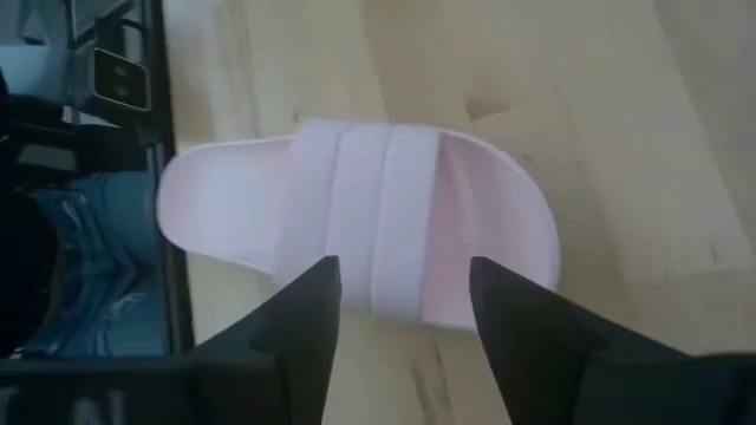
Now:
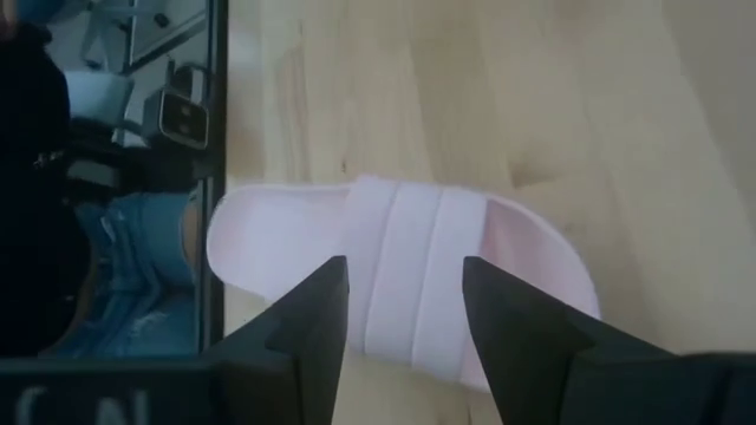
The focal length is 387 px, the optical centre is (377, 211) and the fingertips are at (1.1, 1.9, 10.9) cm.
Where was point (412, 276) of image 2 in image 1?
[366, 222]
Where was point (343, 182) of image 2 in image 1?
[290, 132]
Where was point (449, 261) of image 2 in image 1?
[403, 202]
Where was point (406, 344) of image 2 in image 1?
[364, 289]
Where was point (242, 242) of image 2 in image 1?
[197, 206]
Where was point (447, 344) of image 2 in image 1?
[405, 285]
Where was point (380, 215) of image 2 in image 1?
[328, 162]
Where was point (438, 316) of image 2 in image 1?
[396, 260]
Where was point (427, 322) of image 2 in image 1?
[384, 267]
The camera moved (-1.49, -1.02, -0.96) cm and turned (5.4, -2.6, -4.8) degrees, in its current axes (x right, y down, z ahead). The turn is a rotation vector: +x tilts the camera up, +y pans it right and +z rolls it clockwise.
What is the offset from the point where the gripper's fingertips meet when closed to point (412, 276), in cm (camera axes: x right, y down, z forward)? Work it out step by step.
Same point in image 1: (366, 222)
Lens distortion: small
Without the rotation = (366, 222) rotated by (-5.4, 2.6, 4.8) degrees = (381, 258)
Shift in x = 381 - 412 = -31 px
Pixels from centre = 381 - 377 = 4 px
Depth = (focal length × move right - pixels from centre × move ahead) / shift = (387 × (-1.49) - 4 × (-0.96)) / (-31) = (-576.63 - (-3.84)) / (-31) = -572.79 / (-31) = 18.5 cm
Right of the camera = (x - centre x) × depth / focal length = (412 - 377) × 18.5 / 387 = 1.7 cm
Down from the camera = (y - centre y) × depth / focal length = (276 - 211) × 18.5 / 387 = 3.1 cm
From the fingertips = (right, down, depth) - fingertips = (1.7, 3.1, 18.5) - (1.1, 1.9, 10.9) = (0.6, 1.2, 7.6) cm
Between the fingers? no
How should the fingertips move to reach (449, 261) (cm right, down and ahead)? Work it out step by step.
Same point in image 1: (403, 202)
Lens distortion: small
Without the rotation = (403, 202) rotated by (-5.4, 2.6, 4.8) degrees = (420, 241)
Shift in x = 420 - 449 = -29 px
Pixels from centre = 420 - 377 = 43 px
Depth = (focal length × move right - pixels from centre × move ahead) / shift = (387 × (-1.49) - 43 × (-0.96)) / (-29) = (-576.63 - (-41.28)) / (-29) = -535.35 / (-29) = 18.5 cm
Right of the camera = (x - centre x) × depth / focal length = (449 - 377) × 18.5 / 387 = 3.4 cm
Down from the camera = (y - centre y) × depth / focal length = (261 - 211) × 18.5 / 387 = 2.4 cm
From the fingertips = (right, down, depth) - fingertips = (3.4, 2.4, 18.5) - (1.1, 1.9, 10.9) = (2.3, 0.5, 7.6) cm
Between the fingers? no
